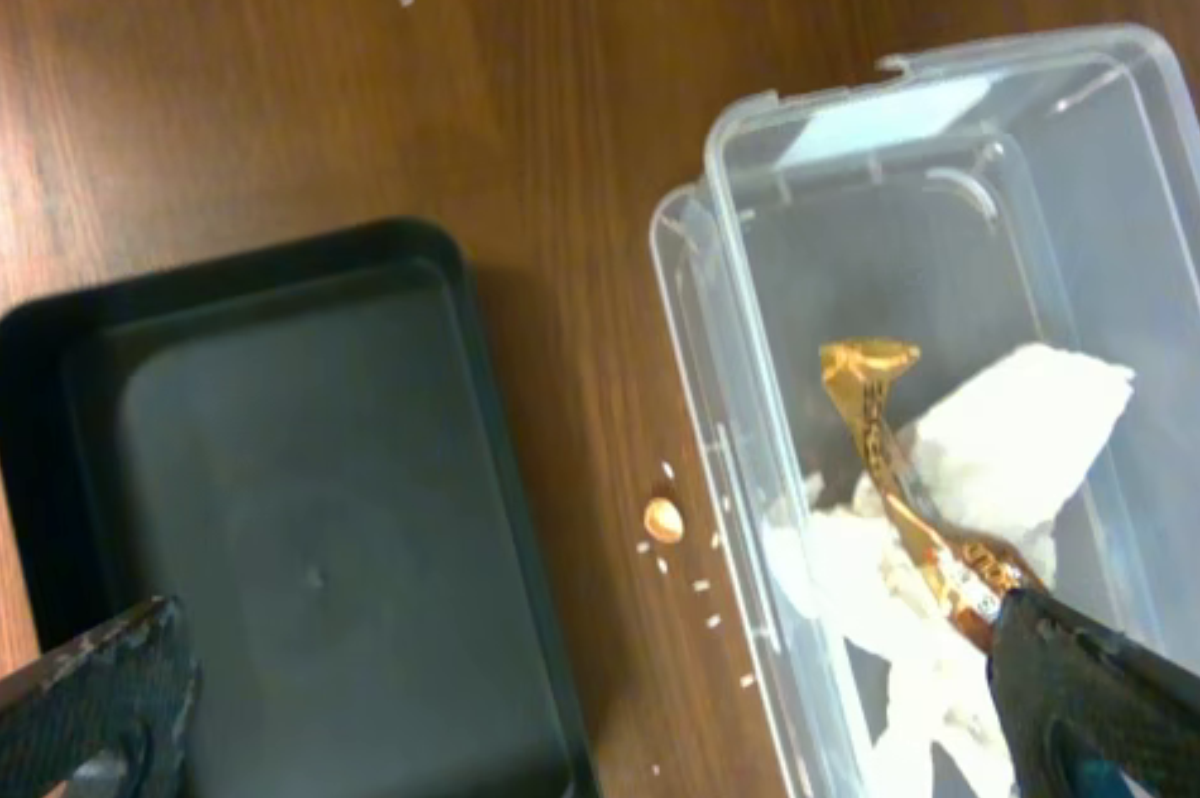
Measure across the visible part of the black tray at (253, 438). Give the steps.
True size ≈ 19.1 cm
Edge pixels: (33, 613), (521, 501)
Apparent size = √((521 - 33)² + (613 - 501)²) = 501 px
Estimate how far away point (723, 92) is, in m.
0.397
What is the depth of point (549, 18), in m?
0.390
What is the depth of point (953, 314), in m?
0.400
